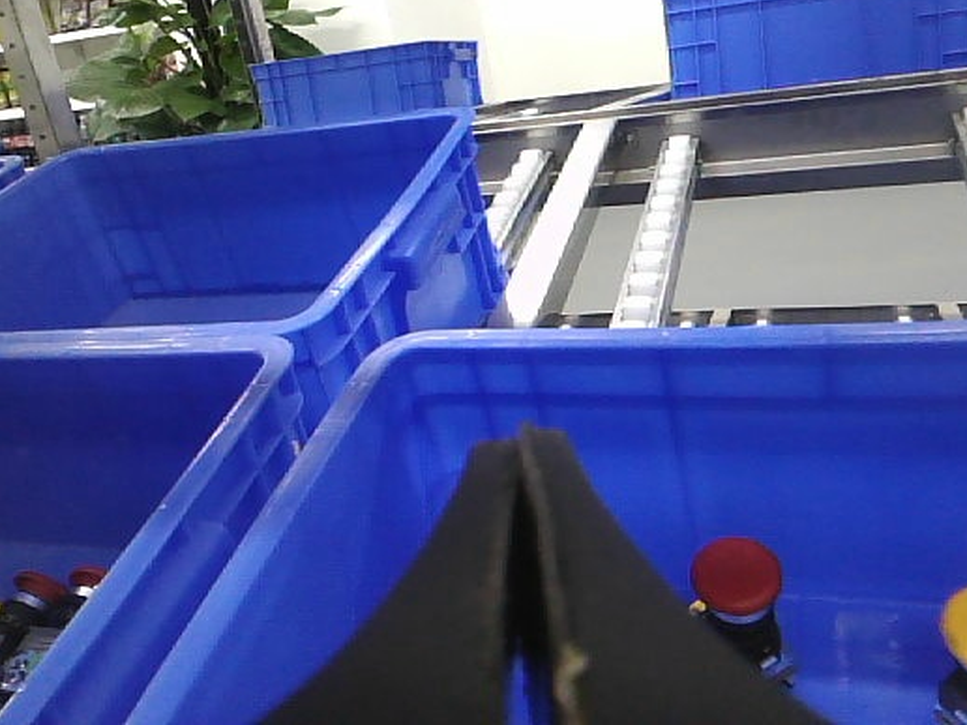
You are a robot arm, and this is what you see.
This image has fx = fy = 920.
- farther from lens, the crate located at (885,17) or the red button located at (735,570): The crate.
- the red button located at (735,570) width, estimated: 4 cm.
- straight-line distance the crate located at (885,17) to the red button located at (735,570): 112 cm.
